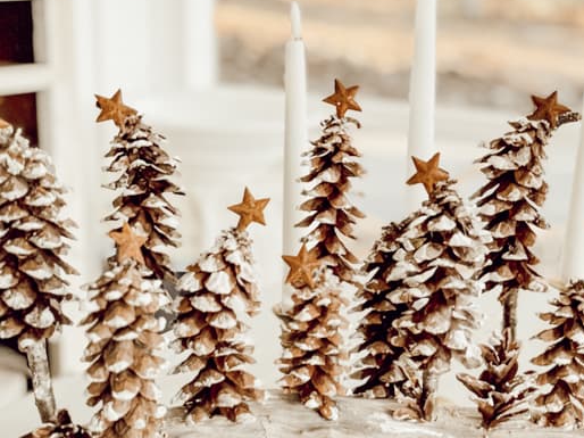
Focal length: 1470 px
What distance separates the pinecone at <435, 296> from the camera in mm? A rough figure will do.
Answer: 802 millimetres.
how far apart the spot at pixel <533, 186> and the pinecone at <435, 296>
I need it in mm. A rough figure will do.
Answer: 87 millimetres.
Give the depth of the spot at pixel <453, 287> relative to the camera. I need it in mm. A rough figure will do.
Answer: 793 millimetres.
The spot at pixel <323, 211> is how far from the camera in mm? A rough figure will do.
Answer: 839 millimetres.
